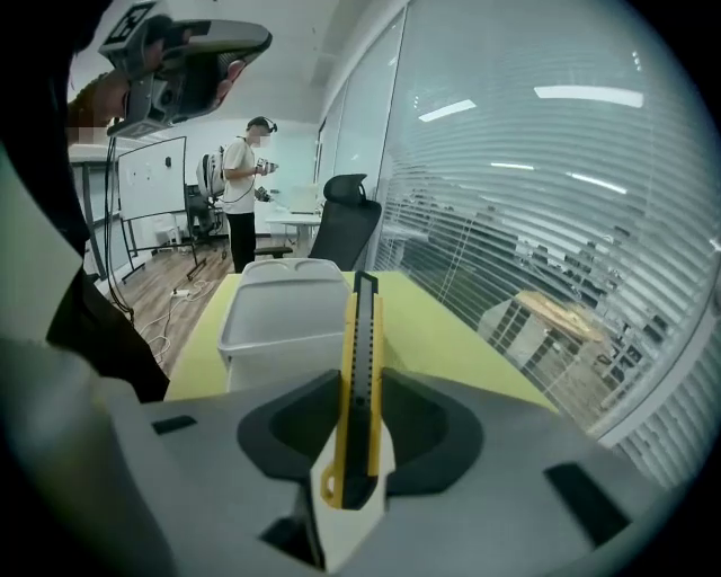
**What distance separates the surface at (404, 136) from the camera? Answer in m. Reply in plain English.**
The surface at (404, 136) sits 0.547 metres from the camera.

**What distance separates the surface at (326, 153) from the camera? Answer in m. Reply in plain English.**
The surface at (326, 153) sits 1.839 metres from the camera.

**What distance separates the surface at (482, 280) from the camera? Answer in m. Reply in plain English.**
The surface at (482, 280) sits 0.374 metres from the camera.

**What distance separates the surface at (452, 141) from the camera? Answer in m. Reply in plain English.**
The surface at (452, 141) sits 0.373 metres from the camera.

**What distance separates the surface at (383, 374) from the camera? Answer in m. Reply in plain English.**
The surface at (383, 374) sits 0.100 metres from the camera.

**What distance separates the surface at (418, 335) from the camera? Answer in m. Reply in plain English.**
The surface at (418, 335) sits 0.341 metres from the camera.

